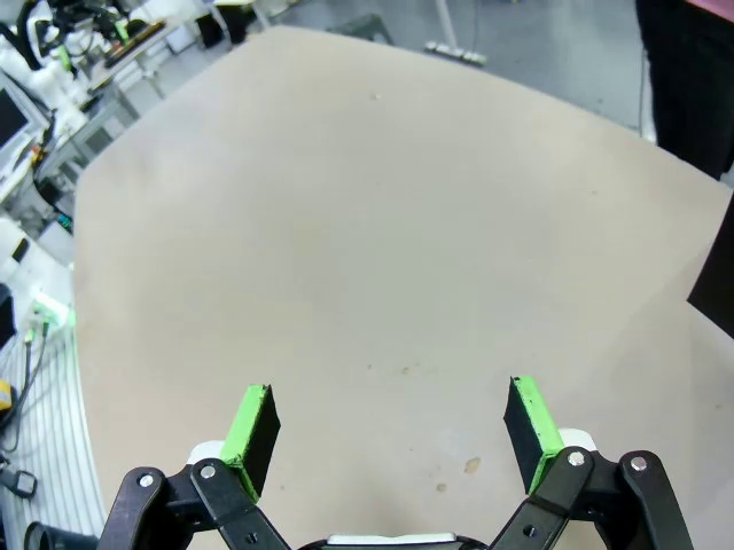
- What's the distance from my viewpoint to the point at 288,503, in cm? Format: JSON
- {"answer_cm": 25.1}
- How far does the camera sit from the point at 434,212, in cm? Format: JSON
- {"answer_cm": 35.1}
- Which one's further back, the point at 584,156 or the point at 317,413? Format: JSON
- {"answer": "point at 584,156"}
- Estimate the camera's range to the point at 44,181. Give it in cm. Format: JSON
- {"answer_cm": 164.5}
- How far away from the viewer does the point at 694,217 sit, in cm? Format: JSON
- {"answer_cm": 25.9}
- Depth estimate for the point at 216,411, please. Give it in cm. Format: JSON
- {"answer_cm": 31.1}
